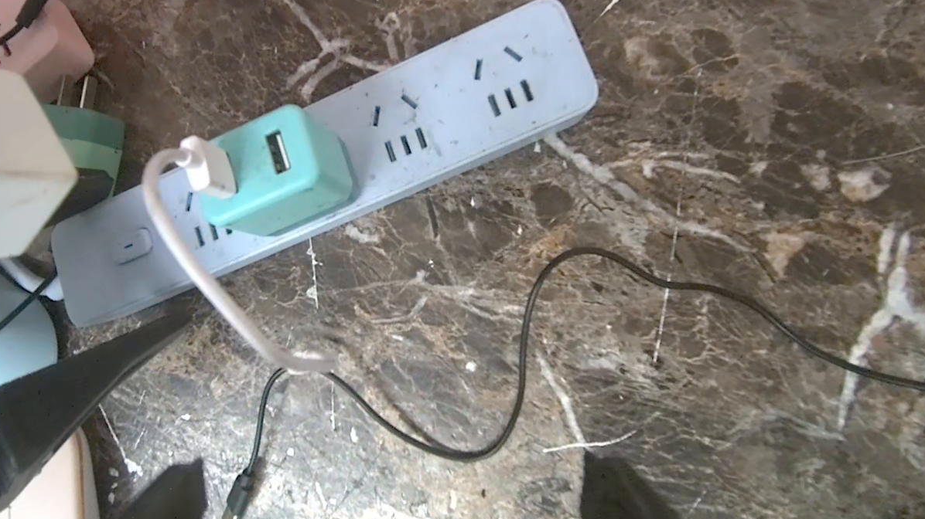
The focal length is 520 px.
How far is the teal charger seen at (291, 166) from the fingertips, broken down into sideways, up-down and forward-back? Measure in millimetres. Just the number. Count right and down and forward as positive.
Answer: -32, -24, 81
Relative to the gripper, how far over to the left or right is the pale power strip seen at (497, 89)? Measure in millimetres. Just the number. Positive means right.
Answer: 37
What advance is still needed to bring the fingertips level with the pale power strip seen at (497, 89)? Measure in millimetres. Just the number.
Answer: 128
